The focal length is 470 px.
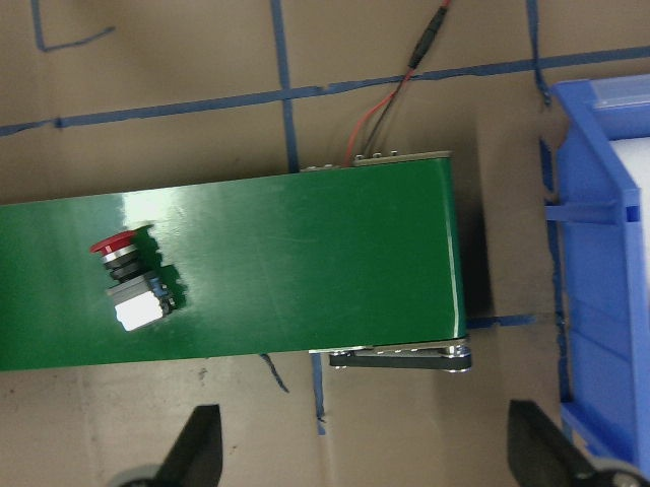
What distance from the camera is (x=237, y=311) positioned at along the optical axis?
1.319 ft

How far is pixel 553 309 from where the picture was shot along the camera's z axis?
449mm

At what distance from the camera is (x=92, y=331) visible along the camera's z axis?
0.413 meters

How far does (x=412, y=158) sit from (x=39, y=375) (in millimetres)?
439

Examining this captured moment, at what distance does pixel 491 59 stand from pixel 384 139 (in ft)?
0.396

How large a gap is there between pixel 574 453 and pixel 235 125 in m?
0.410

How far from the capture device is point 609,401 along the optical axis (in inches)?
14.68

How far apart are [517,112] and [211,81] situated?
290 millimetres

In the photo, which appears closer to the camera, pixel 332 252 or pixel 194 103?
pixel 332 252

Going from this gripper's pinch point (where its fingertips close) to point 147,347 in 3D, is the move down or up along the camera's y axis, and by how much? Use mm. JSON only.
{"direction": "down", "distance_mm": 31}

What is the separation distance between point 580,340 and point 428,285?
15.8 centimetres

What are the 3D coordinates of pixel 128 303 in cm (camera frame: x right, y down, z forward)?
(-16.5, 4.9, 39.2)

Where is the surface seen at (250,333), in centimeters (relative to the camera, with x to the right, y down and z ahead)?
(-6.5, 7.5, 40.2)

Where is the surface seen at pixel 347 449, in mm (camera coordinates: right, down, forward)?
(22, 207, 476)

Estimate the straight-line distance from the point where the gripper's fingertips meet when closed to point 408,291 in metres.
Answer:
0.237

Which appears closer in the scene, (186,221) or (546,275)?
(186,221)

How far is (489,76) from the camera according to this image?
43.6cm

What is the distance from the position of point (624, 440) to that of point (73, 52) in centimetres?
59.0

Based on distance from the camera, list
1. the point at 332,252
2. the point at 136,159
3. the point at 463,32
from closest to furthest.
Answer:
the point at 332,252 < the point at 463,32 < the point at 136,159

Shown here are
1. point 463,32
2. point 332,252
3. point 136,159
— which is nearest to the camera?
point 332,252

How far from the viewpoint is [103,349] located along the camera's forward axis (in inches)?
16.27

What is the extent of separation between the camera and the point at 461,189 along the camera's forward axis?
1.465ft

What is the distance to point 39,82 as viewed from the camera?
0.467 meters

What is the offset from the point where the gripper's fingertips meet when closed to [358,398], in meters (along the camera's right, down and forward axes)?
(0.019, 0.095, 0.311)

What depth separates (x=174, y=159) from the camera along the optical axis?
46.5 cm

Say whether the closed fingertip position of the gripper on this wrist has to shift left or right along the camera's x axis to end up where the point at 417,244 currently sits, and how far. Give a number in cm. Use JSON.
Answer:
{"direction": "right", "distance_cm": 6.3}
